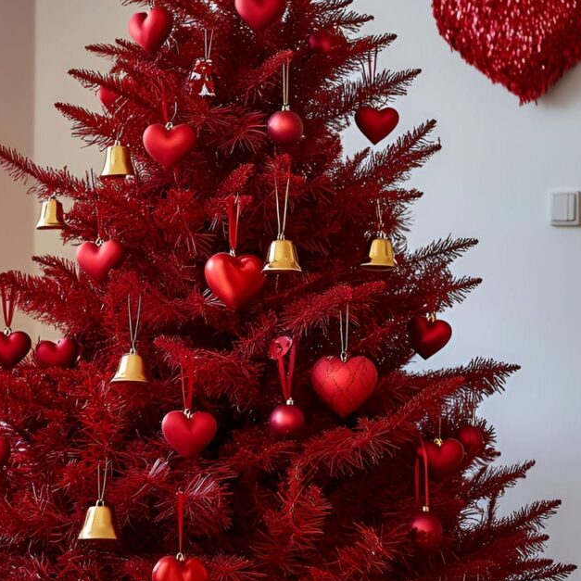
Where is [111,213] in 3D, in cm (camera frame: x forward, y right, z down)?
(227, -32, -14)

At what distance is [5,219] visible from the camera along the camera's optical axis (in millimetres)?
3454

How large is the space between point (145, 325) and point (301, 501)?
1.40 feet

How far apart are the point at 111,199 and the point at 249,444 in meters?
0.49

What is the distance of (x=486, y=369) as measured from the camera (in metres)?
2.44

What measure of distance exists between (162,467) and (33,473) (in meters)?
0.28

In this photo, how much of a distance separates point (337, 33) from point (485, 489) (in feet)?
2.93

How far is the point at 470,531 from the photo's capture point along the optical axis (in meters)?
2.38

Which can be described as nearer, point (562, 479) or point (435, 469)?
point (435, 469)

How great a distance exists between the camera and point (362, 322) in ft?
7.51

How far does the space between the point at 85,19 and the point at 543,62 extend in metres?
1.29

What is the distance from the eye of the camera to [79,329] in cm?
236

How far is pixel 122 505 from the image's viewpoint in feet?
7.15

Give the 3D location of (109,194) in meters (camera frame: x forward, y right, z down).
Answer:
(2.29, -0.32, -0.17)

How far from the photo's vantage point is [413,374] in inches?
92.8

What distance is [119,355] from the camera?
227 cm

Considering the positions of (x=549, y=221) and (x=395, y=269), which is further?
(x=549, y=221)

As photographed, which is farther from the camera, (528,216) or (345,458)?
(528,216)

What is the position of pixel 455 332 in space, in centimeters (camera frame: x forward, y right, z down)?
(317, 40, 10)

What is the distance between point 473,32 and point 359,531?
4.59 ft

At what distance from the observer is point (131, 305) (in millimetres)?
2250
